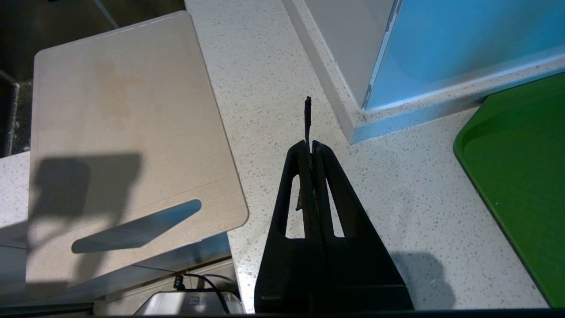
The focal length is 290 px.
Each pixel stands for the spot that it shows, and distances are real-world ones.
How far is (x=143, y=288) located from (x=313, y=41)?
1132mm

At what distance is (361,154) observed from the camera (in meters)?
0.361

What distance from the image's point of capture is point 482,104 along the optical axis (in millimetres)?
351

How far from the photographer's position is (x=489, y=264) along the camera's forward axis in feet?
0.982

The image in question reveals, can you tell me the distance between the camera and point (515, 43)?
11.79 inches

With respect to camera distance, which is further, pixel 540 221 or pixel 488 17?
pixel 540 221

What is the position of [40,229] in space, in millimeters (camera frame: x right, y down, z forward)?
(-294, 86, 343)

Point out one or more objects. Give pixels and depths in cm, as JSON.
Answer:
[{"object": "green tray", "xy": [521, 172], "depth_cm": 33.6}]

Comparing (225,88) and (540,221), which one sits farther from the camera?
(225,88)

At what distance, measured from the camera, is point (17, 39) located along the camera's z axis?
0.645m

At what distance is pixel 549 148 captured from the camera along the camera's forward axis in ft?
1.134

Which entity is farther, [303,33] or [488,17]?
[303,33]

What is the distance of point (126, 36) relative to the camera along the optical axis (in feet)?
1.537

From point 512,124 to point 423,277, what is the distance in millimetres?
232

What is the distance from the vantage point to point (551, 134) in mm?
353

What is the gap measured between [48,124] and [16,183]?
9.1 centimetres

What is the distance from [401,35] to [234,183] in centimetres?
24.0

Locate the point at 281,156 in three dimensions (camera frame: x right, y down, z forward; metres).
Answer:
(-0.001, -0.004, 0.367)
